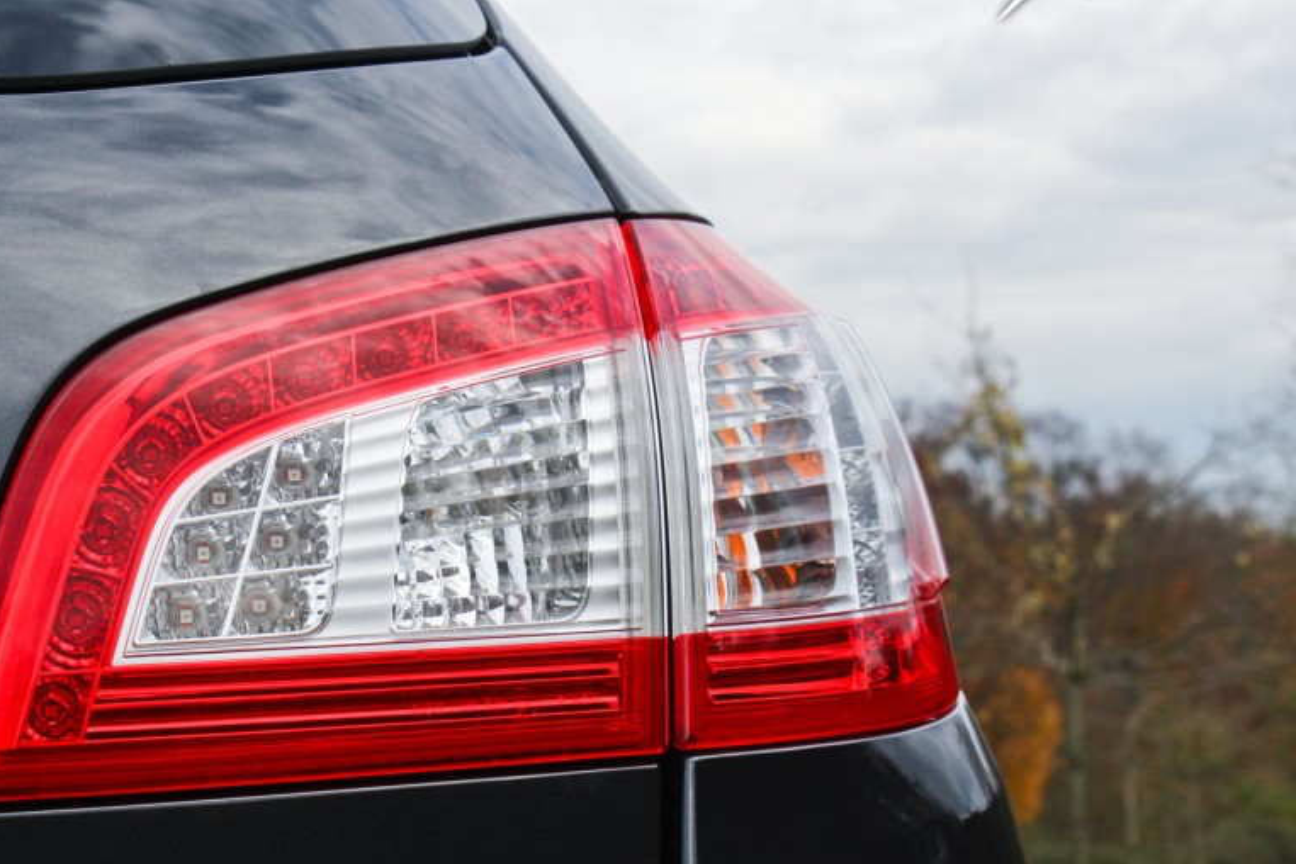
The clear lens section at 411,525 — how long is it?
24.3 cm.
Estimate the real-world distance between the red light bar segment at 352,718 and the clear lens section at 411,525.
9.5 cm.
